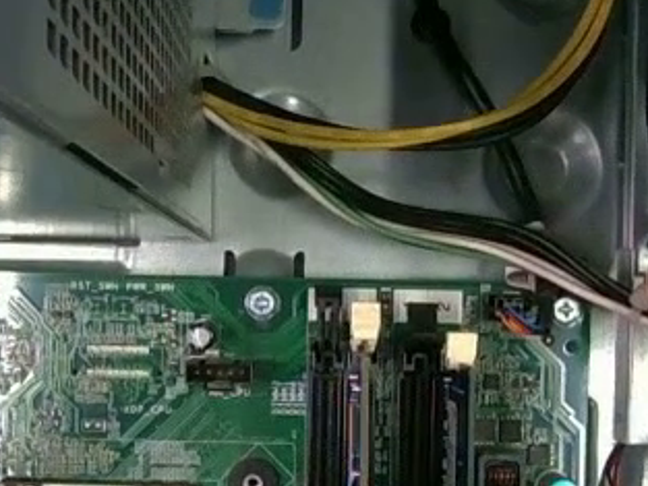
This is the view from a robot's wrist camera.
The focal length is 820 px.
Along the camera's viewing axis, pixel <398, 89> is 21.1 cm out.
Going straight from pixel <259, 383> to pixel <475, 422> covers 5.2 cm.
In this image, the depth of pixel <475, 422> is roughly 19.3 cm.
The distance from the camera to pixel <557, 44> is 21.3 cm.
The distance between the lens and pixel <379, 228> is 19.3 cm.
